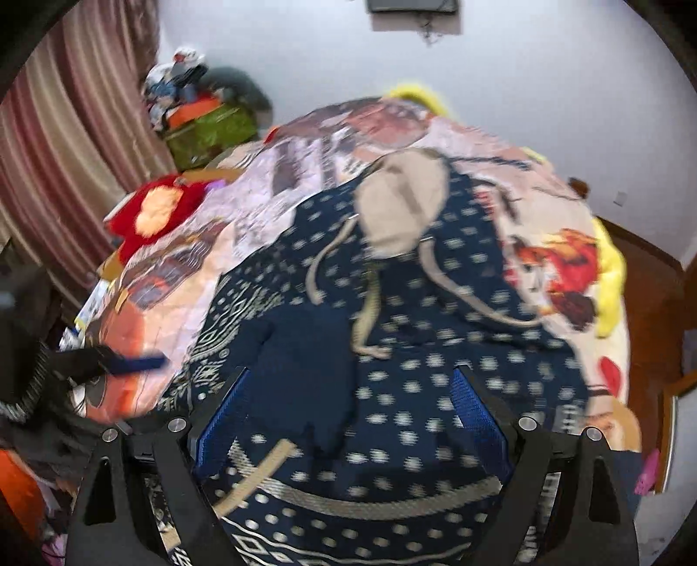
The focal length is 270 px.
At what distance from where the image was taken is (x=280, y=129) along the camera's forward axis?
23.42 inches

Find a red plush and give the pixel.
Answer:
(157, 209)

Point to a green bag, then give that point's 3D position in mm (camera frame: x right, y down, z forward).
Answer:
(209, 131), at (-783, -904, 1133)

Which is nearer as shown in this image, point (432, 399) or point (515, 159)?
point (432, 399)

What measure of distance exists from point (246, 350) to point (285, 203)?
226 millimetres

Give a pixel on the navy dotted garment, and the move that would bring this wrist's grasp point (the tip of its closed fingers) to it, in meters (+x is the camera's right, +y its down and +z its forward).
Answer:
[436,348], offset (0.076, 0.013, 0.101)

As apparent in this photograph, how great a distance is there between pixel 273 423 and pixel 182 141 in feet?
5.489

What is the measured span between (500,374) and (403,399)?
0.088m

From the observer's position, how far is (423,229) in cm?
25.1

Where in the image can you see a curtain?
(65,131)

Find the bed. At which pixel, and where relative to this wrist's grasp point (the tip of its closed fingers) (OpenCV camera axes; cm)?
(545,205), offset (31.3, -18.0, 20.2)

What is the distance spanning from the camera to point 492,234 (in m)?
0.237

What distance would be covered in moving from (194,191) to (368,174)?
0.461 meters

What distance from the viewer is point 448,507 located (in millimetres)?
149

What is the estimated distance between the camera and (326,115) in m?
0.575

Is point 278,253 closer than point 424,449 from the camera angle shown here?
No

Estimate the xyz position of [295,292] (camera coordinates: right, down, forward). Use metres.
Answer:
(-0.062, -0.001, 0.299)

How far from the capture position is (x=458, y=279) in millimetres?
229

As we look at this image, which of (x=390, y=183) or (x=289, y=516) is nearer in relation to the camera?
(x=289, y=516)

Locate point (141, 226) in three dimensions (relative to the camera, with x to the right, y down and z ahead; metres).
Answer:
(-0.497, -0.160, 0.479)

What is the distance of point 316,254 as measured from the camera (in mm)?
294

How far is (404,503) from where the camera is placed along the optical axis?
16.0 cm
